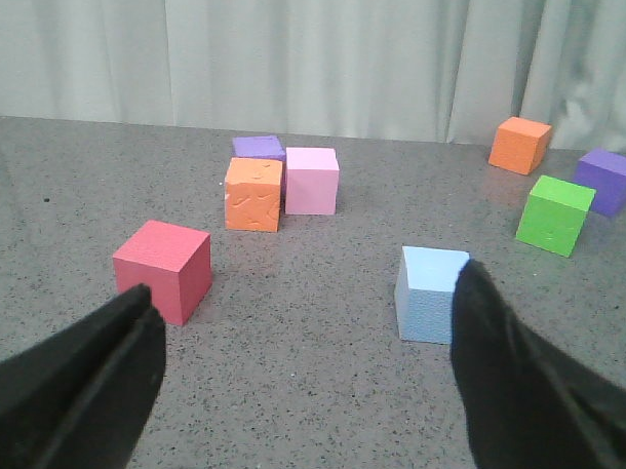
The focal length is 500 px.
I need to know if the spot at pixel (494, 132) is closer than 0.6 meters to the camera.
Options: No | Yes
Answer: No
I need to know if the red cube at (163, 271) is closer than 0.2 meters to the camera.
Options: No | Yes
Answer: No
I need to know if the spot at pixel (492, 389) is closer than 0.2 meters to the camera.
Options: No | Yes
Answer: Yes
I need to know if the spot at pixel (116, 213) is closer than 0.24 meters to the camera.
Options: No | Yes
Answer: No
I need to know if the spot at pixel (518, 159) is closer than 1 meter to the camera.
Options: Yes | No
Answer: Yes
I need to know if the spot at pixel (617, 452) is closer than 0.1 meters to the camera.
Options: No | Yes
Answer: Yes
